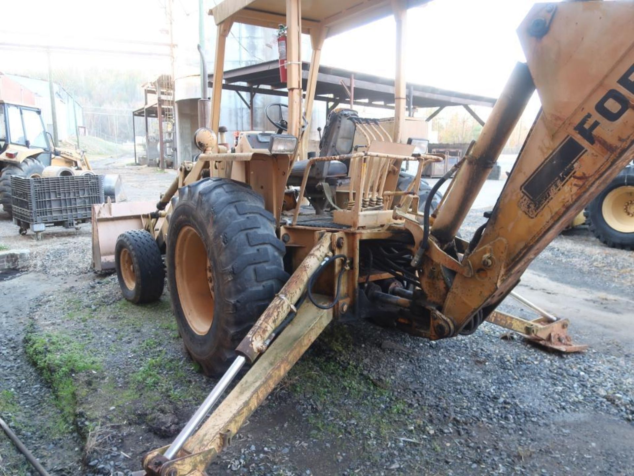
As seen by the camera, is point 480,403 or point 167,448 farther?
point 480,403

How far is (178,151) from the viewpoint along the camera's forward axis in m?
21.3

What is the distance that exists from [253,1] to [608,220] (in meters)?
6.82

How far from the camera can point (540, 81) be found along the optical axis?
190cm

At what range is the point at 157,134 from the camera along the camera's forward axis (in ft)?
112

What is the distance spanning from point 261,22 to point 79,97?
71.8 meters

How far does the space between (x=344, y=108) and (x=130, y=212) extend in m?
2.99

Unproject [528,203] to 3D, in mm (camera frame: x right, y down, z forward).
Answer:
(915, -151, 2070)

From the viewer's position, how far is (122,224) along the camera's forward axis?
5.51m

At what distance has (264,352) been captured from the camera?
2.35 meters

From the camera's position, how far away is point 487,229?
2246 mm

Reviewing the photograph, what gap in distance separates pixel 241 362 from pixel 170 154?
26.4 metres

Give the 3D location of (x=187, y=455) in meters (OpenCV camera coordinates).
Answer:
(-0.50, 0.84, 1.85)

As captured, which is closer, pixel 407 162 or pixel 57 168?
pixel 407 162

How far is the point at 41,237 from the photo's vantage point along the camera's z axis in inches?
325

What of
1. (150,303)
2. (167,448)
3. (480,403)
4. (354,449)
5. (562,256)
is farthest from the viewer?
(562,256)

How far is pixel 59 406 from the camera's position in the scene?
286 cm

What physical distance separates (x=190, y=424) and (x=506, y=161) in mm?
22855

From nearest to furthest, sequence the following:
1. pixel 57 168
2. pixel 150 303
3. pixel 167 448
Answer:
pixel 167 448 → pixel 150 303 → pixel 57 168

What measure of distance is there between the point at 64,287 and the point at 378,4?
4290 mm

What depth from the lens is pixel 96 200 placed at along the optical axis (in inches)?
347

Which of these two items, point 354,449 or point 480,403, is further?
point 480,403

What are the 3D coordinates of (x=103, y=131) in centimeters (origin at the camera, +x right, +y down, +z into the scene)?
(-2459, -1231, 5519)
